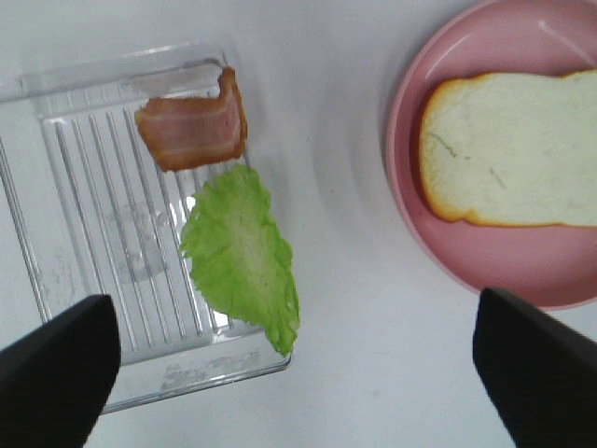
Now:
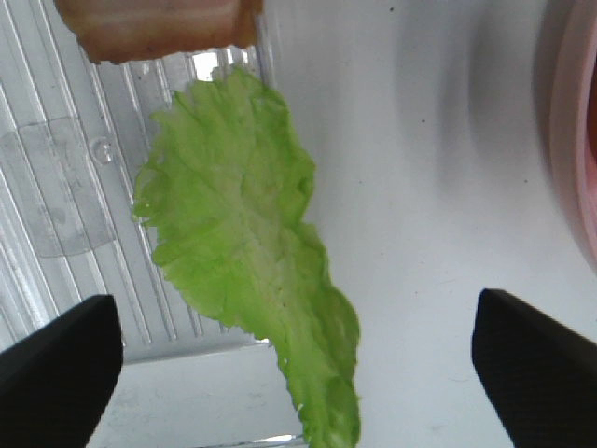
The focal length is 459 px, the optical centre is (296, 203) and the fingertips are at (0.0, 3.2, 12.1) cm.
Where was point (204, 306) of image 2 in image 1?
[219, 306]
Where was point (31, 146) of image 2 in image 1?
[124, 218]
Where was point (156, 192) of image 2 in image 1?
[192, 236]
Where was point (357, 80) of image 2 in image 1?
[295, 173]
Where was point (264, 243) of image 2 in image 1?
[253, 251]
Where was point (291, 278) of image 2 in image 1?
[269, 268]
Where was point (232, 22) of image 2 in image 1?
[233, 148]
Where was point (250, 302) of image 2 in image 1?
[246, 297]
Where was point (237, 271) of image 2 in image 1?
[238, 276]
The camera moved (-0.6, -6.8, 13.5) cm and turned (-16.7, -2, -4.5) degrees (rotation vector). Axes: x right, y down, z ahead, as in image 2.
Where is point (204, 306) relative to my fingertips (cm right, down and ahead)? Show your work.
Same point in image 1: (219, 306)
Lens distortion: small
With the camera's turn undone = (219, 306) rotated by (16.7, 2, 4.5) degrees = (234, 165)
Shift in y = 165 - 306 = -141 px
Pixels from centre = 165 - 203 = -38 px
Depth = (focal length * move down - pixels from centre * move ahead) / shift = (459 * (-6.8) - (-38) * 13.5) / (-141) = (-3121.2 - (-513)) / (-141) = -2608.2 / (-141) = 18.5 cm
Right of the camera = (x - centre x) * depth / focal length = (204 - 296) * 18.5 / 459 = -3.7 cm
Down from the camera = (y - centre y) * depth / focal length = (306 - 203) * 18.5 / 459 = 4.2 cm
Offset = (right, down, depth) - fingertips = (-3.7, 4.2, 18.5) - (0.0, 3.2, 12.1) = (-3.7, 1.0, 6.4) cm
If I closed now, would that point be between the fingertips? no
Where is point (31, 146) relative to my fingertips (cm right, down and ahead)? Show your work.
Same point in image 1: (124, 218)
Lens distortion: small
With the camera's turn undone = (124, 218) rotated by (16.7, 2, 4.5) degrees = (141, 69)
Shift in x = 141 - 31 = 110 px
Pixels from centre = 141 - 296 = -155 px
Depth = (focal length * move right - pixels from centre * move ahead) / shift = (459 * (-0.6) - (-155) * 13.5) / 110 = (-275.4 - (-2092.5)) / 110 = 1817.1 / 110 = 16.5 cm
Right of the camera = (x - centre x) * depth / focal length = (31 - 296) * 16.5 / 459 = -9.5 cm
Down from the camera = (y - centre y) * depth / focal length = (146 - 203) * 16.5 / 459 = -2.0 cm
Offset = (right, down, depth) - fingertips = (-9.5, -2.0, 16.5) - (0.0, 3.2, 12.1) = (-9.5, -5.2, 4.4) cm
If I closed now, would that point be between the fingertips? no
